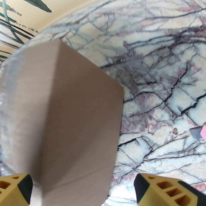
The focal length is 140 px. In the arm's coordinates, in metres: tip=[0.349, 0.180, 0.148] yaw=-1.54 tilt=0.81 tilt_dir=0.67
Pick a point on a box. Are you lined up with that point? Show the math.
Box: at (59, 120)
Where the gripper would land, going straight down: (132, 142)
Error right in the picture ≈ -0.028 m
Error up in the picture ≈ 0.038 m
Picture right, in the arm's axes = (cos(yaw), sin(yaw)) = (cos(-1.54), sin(-1.54)) = (0.031, -1.000)
Picture up, in the arm's axes = (-sin(yaw), cos(yaw)) = (1.000, 0.031)
Move = error right × picture right + error up × picture up = -0.028 × (0.031, -1.000) + 0.038 × (1.000, 0.031) = (0.037, 0.029) m
New position = tip + move = (0.349, 0.180) + (0.037, 0.029) = (0.386, 0.209) m
Length of the move = √(0.037² + 0.029²) = 0.047 m
Lined up (within 0.02 m)? 0.047 ≥ 0.02, so no
